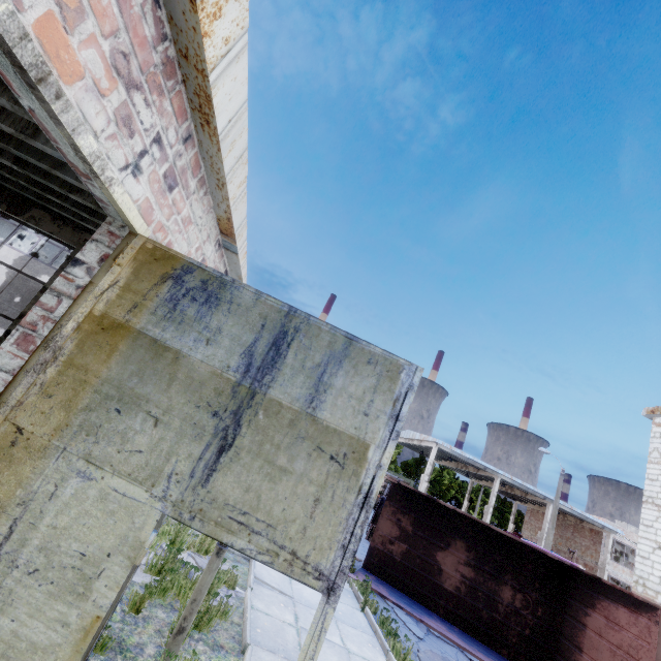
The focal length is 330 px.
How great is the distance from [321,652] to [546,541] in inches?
935

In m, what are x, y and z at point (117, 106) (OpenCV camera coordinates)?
(-1.36, -1.43, 2.11)

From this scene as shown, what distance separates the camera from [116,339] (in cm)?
260

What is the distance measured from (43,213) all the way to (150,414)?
5934 millimetres

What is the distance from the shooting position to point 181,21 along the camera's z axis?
2125 millimetres

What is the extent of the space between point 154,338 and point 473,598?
1234 cm

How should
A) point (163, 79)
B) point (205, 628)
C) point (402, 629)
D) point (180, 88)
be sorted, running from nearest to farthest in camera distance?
point (163, 79)
point (180, 88)
point (205, 628)
point (402, 629)

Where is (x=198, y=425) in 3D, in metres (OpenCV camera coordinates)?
(-0.99, 0.71, 2.48)

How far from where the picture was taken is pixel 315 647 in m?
2.15

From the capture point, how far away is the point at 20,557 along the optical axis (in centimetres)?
213

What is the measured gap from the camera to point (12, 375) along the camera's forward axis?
8.12 ft

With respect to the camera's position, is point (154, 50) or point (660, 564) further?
point (660, 564)

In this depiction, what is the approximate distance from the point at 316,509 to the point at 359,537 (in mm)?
365

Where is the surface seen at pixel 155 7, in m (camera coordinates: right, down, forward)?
(-1.08, -1.98, 2.03)

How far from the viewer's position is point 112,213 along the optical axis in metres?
2.81

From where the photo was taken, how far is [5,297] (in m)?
14.6

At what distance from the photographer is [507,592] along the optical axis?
9.85 meters

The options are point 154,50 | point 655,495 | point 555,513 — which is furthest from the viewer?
point 555,513

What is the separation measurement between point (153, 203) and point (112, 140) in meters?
0.75

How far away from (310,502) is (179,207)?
9.84ft

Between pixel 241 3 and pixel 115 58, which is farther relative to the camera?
pixel 241 3

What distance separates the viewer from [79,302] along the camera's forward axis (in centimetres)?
268

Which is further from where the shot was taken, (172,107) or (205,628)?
(205,628)
